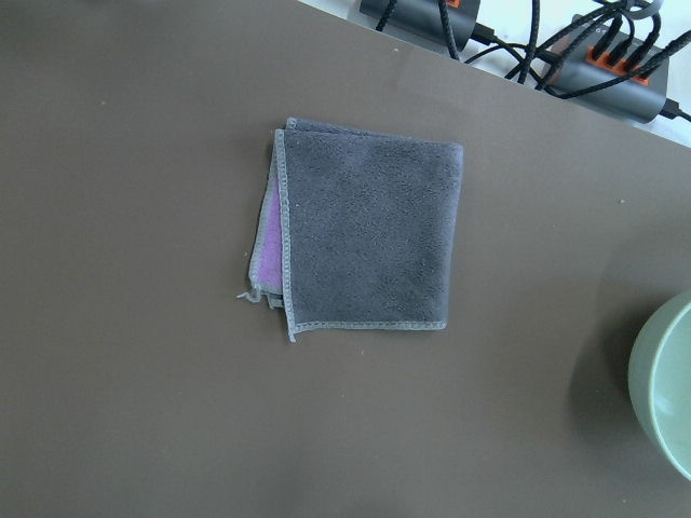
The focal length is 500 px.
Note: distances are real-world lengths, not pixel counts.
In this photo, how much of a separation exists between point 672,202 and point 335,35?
0.257 m

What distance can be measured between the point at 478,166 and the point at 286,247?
139 mm

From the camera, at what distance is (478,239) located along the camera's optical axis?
13.26 inches

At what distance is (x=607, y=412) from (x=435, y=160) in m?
0.212

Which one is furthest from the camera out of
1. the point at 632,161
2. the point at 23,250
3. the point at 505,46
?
the point at 505,46

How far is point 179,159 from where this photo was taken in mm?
324

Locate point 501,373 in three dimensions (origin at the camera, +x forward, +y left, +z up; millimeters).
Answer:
(341, -105, -80)

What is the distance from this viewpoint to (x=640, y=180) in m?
0.343

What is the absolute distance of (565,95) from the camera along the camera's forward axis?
0.394 metres

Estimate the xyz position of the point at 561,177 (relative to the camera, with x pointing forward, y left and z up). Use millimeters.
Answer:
(339, -146, 54)

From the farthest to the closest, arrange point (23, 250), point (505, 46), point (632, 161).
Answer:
1. point (505, 46)
2. point (632, 161)
3. point (23, 250)

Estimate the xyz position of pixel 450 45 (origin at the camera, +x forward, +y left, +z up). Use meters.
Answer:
(0.338, -0.070, 0.143)

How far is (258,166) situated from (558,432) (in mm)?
273

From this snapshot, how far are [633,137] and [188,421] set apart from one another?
14.01 inches

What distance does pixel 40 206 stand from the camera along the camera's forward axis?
319 millimetres

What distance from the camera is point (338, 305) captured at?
0.325m

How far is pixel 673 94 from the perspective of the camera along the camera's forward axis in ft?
1.367

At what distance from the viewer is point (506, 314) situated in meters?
0.340

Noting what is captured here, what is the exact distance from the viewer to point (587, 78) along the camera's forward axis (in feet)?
1.326

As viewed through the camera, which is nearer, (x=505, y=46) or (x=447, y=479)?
(x=447, y=479)

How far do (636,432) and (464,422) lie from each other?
0.123 m

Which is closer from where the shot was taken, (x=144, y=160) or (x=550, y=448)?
(x=144, y=160)
